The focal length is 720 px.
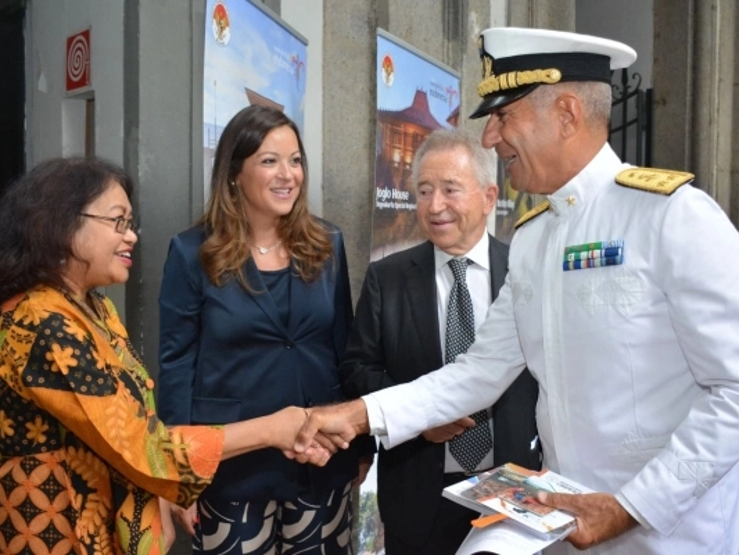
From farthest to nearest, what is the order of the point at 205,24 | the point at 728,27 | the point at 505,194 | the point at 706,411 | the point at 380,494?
the point at 728,27
the point at 505,194
the point at 205,24
the point at 380,494
the point at 706,411

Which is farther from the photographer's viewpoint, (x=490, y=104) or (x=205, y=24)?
(x=205, y=24)

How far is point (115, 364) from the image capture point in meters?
1.65

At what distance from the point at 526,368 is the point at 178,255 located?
111 cm

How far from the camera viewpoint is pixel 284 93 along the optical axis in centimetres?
324

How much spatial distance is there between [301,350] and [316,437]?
11.2 inches

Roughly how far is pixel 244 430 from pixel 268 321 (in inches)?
15.0

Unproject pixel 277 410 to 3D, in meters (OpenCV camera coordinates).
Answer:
(-0.28, 0.41, 2.22)

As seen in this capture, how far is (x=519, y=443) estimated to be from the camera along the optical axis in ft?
7.05

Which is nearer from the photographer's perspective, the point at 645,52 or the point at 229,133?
the point at 229,133

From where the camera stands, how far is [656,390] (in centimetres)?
151

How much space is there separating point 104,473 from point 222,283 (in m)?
0.70

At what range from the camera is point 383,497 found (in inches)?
90.1

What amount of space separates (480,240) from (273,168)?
72 cm

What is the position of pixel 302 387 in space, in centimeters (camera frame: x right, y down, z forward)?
(-21, 35, 226)

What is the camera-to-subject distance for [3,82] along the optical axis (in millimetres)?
4964

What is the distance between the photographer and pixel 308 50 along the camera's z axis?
11.7 ft

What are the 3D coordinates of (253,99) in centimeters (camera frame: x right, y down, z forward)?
(-49, -75, 303)

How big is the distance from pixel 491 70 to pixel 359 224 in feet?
7.21

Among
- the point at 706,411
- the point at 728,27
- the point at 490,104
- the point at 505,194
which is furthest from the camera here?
the point at 728,27

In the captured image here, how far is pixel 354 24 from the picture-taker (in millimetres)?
3839

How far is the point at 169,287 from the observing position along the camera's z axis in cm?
222

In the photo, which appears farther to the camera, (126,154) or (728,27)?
(728,27)
